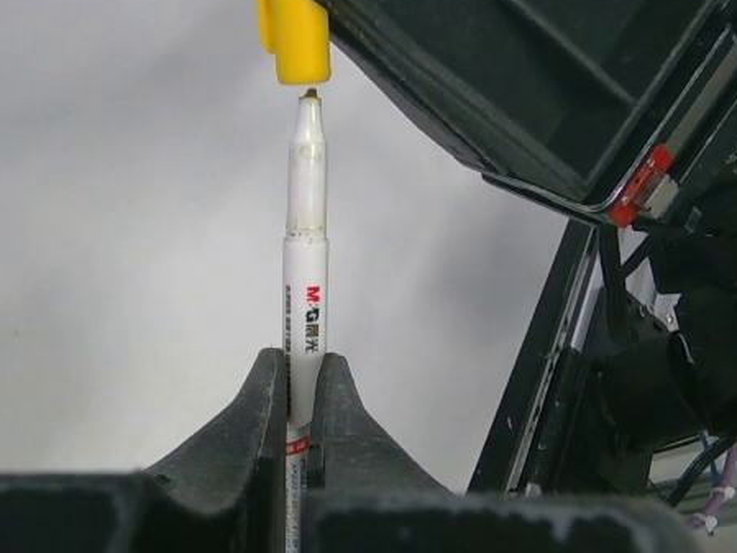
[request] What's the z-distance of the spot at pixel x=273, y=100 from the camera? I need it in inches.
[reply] 16.0 inches
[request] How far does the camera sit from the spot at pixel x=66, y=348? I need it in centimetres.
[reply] 27.2 centimetres
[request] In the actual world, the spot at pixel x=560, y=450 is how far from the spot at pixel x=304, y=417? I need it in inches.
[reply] 12.8 inches
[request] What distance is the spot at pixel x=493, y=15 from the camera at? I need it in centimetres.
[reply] 13.5 centimetres
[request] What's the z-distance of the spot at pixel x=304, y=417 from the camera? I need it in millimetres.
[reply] 103 millimetres
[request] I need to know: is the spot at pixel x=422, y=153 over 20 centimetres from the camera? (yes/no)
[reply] yes
